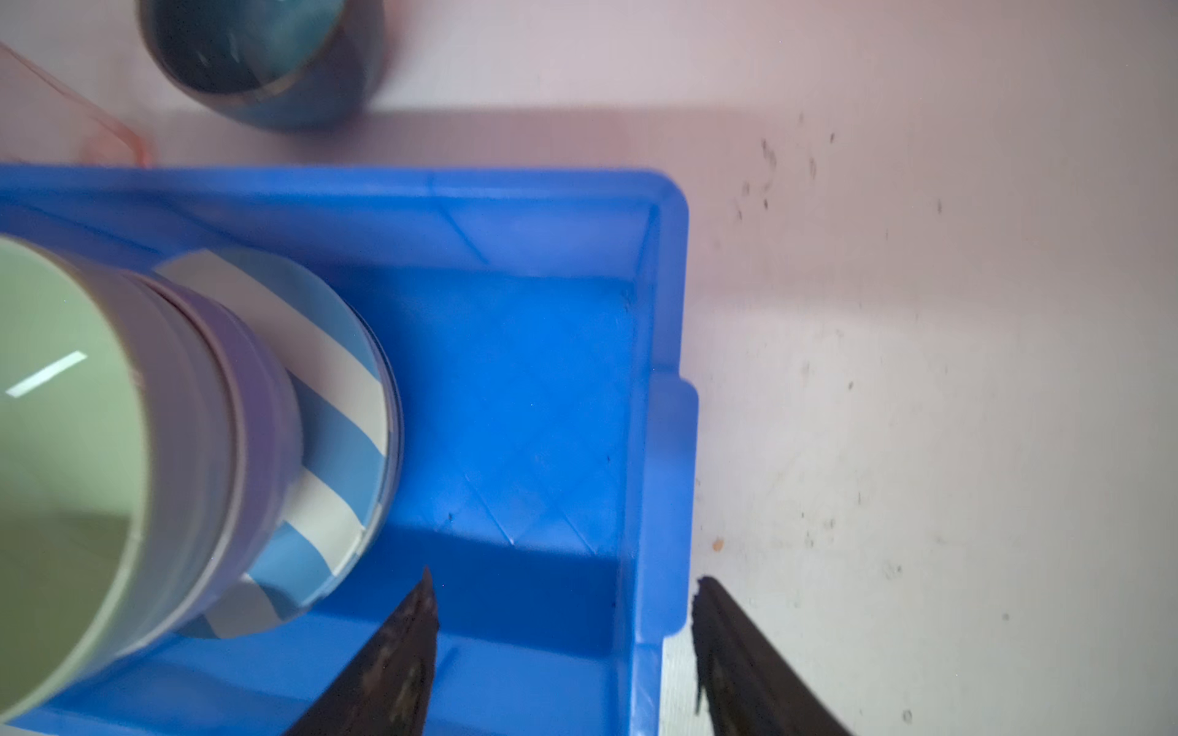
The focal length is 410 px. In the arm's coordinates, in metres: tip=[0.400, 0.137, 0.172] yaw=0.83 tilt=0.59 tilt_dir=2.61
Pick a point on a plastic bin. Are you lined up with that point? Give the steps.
Plastic bin: pixel (509, 277)
Where the gripper would land: (596, 483)
Offset right in the image ≈ -0.055 m
Offset up in the image ≈ 0.121 m
Image right, in the arm's axes = (cos(yaw), sin(yaw)) = (cos(0.83), sin(0.83)) = (0.675, 0.738)
Image up, in the arm's axes = (-sin(yaw), cos(yaw)) = (-0.738, 0.675)
Move = offset right × image right + offset up × image up = -0.055 × (0.675, 0.738) + 0.121 × (-0.738, 0.675) = (-0.126, 0.041) m
New position = tip + move = (0.400, 0.137) + (-0.126, 0.041) = (0.274, 0.178) m
Length of the move = √((-0.126)² + 0.041²) = 0.133 m
Lined up (within 0.02 m)? 0.133 ≥ 0.02, so no
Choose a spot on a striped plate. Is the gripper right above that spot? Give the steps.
Striped plate: pixel (313, 330)
Where the gripper would land: (596, 483)
Offset right in the image ≈ -0.159 m
Offset up in the image ≈ 0.084 m
Image right, in the arm's axes = (cos(yaw), sin(yaw)) = (cos(0.83), sin(0.83)) = (0.675, 0.738)
Image up, in the arm's axes = (-sin(yaw), cos(yaw)) = (-0.738, 0.675)
Move = offset right × image right + offset up × image up = -0.159 × (0.675, 0.738) + 0.084 × (-0.738, 0.675) = (-0.169, -0.061) m
New position = tip + move = (0.400, 0.137) + (-0.169, -0.061) = (0.231, 0.076) m
Length of the move = √((-0.169)² + (-0.061)²) = 0.180 m
Lined up (within 0.02 m)? 0.180 ≥ 0.02, so no
